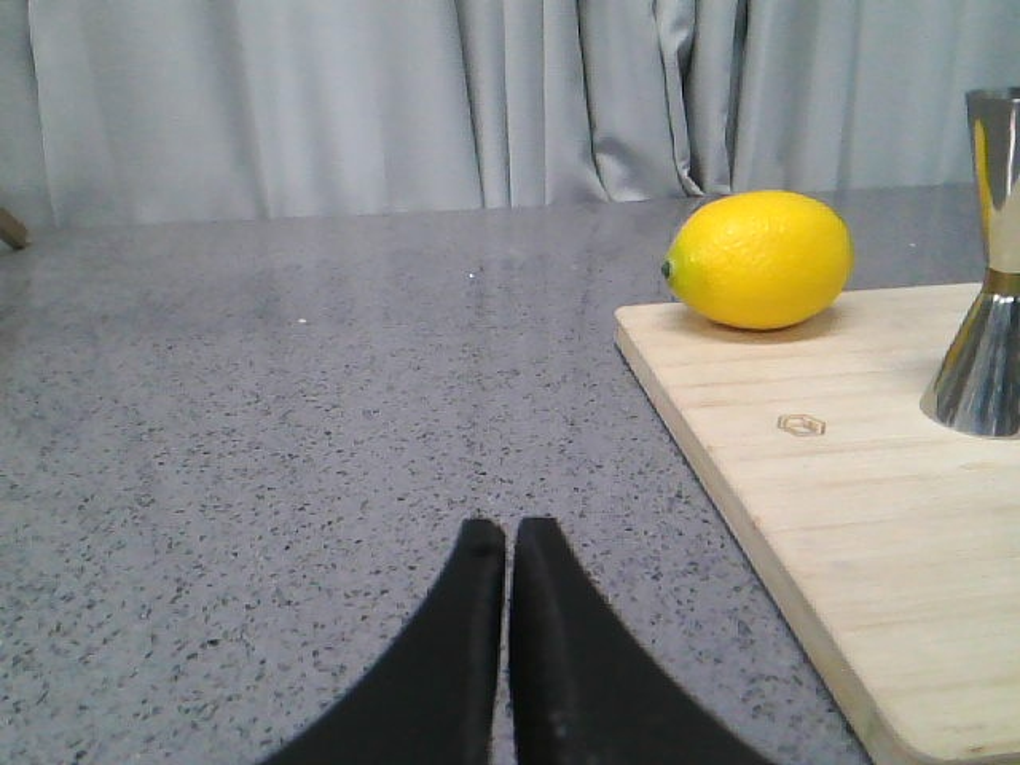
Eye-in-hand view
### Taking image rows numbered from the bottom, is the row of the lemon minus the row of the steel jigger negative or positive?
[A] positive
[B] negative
A

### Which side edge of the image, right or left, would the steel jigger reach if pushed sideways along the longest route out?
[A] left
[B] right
A

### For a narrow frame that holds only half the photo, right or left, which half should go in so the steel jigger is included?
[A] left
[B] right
B

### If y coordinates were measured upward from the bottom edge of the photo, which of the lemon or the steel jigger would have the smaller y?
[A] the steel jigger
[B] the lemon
A

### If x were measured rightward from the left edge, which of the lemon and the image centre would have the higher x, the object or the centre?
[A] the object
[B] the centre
A

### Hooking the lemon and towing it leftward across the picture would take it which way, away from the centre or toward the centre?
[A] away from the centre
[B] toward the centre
B

